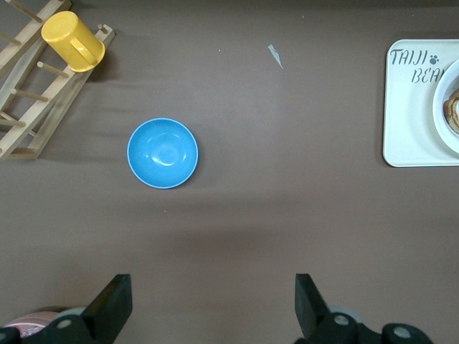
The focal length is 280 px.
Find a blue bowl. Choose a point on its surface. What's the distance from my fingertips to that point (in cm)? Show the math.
Where the fingertips would meet: pixel (214, 280), depth: about 16.4 cm
Blue bowl: pixel (161, 146), depth: about 56.2 cm
Forward = object depth - fingertip depth = 56.2 - 16.4 = 39.8 cm
Right of the fingertips: about -13.1 cm
Down from the fingertips: about -12.0 cm
Total distance = sqrt(forward^2 + right^2 + down^2) = sqrt(39.8^2 + (-13.1)^2 + (-12.0)^2) = 43.6 cm
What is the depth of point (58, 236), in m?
0.585
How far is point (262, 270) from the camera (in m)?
0.611
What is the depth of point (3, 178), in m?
0.568
